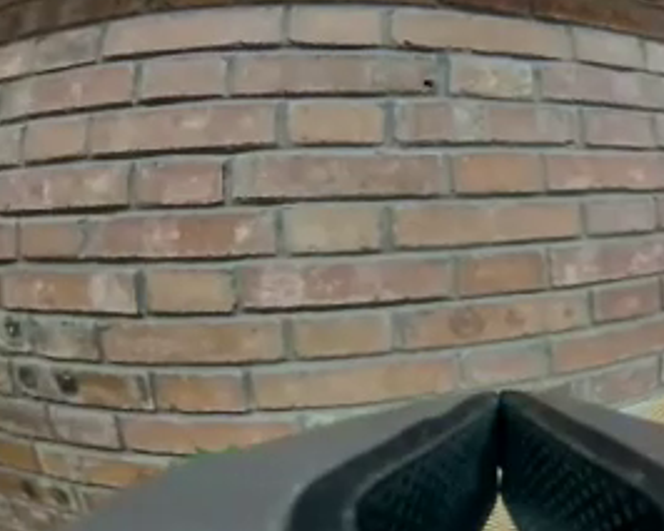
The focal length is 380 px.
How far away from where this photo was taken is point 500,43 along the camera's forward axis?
36.2cm

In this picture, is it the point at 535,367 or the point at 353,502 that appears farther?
the point at 535,367

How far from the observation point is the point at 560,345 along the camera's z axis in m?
0.396

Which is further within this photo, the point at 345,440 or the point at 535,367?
the point at 535,367

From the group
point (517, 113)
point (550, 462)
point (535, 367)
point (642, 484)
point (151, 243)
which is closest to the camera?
point (642, 484)

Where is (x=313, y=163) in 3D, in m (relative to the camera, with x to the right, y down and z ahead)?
(-0.023, -0.107, 0.407)

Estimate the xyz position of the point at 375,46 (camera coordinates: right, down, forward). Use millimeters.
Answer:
(34, -243, 384)

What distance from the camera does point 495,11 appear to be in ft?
1.175

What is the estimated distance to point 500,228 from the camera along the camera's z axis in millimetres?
389

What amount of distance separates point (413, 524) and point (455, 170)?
36.8cm

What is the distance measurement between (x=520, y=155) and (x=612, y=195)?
13.8 centimetres

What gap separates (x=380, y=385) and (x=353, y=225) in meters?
0.180

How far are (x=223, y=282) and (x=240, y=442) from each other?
0.186 meters

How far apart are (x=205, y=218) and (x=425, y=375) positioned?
0.293m

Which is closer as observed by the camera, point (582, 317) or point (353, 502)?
point (353, 502)

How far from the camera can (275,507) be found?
0.216 ft

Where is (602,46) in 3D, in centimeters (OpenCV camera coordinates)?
(32.6, -28.6, 34.2)

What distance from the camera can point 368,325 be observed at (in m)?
0.420

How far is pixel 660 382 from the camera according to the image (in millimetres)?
384

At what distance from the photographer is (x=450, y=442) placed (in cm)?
8.7

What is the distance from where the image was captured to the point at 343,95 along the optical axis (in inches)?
15.62

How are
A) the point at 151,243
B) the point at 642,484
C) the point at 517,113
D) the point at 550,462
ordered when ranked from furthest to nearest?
1. the point at 151,243
2. the point at 517,113
3. the point at 550,462
4. the point at 642,484

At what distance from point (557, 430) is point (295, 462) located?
2.36 inches
